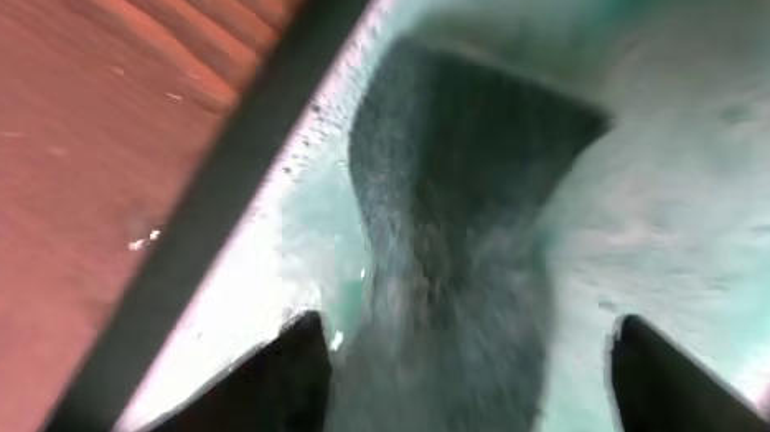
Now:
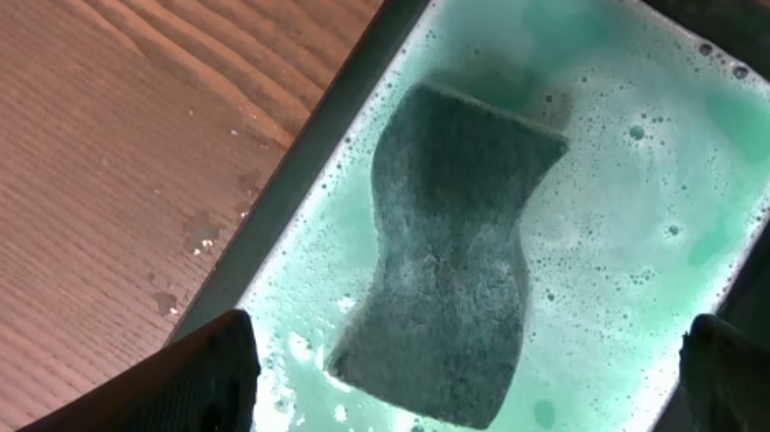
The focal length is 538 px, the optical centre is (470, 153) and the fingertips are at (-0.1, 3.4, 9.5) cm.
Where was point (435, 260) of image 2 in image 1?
[428, 284]
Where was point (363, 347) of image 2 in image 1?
[343, 394]
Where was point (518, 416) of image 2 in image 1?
out of view
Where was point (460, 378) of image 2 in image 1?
out of view
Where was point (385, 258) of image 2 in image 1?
[371, 274]
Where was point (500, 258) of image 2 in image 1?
[515, 273]
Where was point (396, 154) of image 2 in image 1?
[374, 135]
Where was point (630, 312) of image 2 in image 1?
[706, 327]
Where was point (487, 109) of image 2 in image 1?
[497, 71]
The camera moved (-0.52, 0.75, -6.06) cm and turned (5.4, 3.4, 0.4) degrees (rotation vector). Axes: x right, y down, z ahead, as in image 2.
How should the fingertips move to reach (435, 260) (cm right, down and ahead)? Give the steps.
Match in image 1: (428, 284)
Lens distortion: small
Without the rotation = (428, 284) rotated by (-5.4, -3.4, -0.4) degrees = (395, 341)
Parallax in y = 341 - 260 = 81 px
Pixels from centre = 341 - 153 = 188 px
Depth = (focal length * move down - pixels from centre * move ahead) / parallax = (538 * 0.75 - 188 * (-6.06)) / 81 = (403.5 - (-1139.28)) / 81 = 1542.78 / 81 = 19.0 cm
Right of the camera = (x - centre x) * depth / focal length = (435 - 470) * 19.0 / 538 = -1.2 cm
Down from the camera = (y - centre y) * depth / focal length = (260 - 153) * 19.0 / 538 = 3.8 cm
Offset = (right, down, depth) - fingertips = (-1.2, 3.8, 19.0) - (-0.1, 3.4, 9.5) = (-1.1, 0.4, 9.5) cm
Is that point where the fingertips would close? no
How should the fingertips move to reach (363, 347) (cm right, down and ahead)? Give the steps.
Match in image 1: (343, 394)
Lens distortion: small
Without the rotation = (343, 394) rotated by (-5.4, -3.4, -0.4) degrees = (304, 464)
Parallax in y = 464 - 347 = 117 px
Pixels from centre = 464 - 153 = 311 px
Depth = (focal length * move down - pixels from centre * move ahead) / parallax = (538 * 0.75 - 311 * (-6.06)) / 117 = (403.5 - (-1884.66)) / 117 = 2288.16 / 117 = 19.6 cm
Right of the camera = (x - centre x) * depth / focal length = (363 - 470) * 19.6 / 538 = -3.9 cm
Down from the camera = (y - centre y) * depth / focal length = (347 - 153) * 19.6 / 538 = 7.1 cm
Offset = (right, down, depth) - fingertips = (-3.9, 7.1, 19.6) - (-0.1, 3.4, 9.5) = (-3.8, 3.7, 10.1) cm
Is that point where the fingertips would close? no
